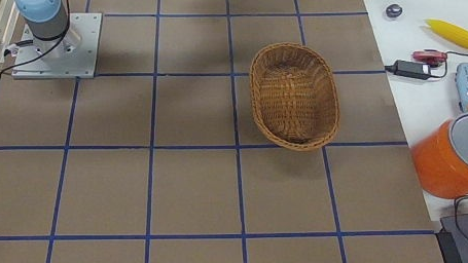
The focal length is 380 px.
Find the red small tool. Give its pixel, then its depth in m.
(426, 57), 1.282 m
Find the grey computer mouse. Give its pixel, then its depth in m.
(394, 9), 1.389 m
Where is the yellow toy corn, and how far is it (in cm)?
(451, 32), 130.6 cm
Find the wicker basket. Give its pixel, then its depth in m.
(300, 112), 1.094 m
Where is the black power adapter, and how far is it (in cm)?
(417, 70), 125.6 cm
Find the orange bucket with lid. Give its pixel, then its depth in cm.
(454, 155), 92.0 cm
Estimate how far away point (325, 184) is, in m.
1.00
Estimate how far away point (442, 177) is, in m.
0.97
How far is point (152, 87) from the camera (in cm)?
115.6
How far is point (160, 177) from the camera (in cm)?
102.0
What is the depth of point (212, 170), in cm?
103.1
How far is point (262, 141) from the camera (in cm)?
106.5
